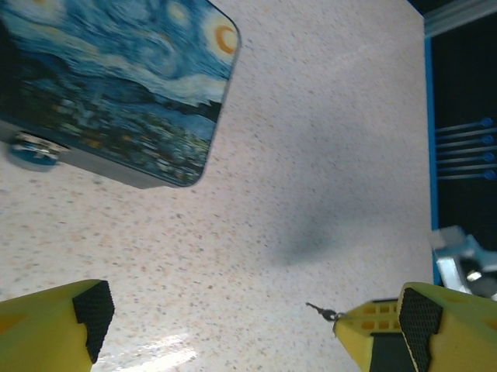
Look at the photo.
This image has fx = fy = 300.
Determine whether the padlock at 33,153 must be displaced right or left in the image frame to align with the gripper. right
To end up at the padlock at 33,153, should the starry-night tin at 116,85 be nudged left or right? left
Does a 200 mm forward stroke of the gripper carry the fingertips past the starry-night tin at 116,85? Yes or no? Yes.
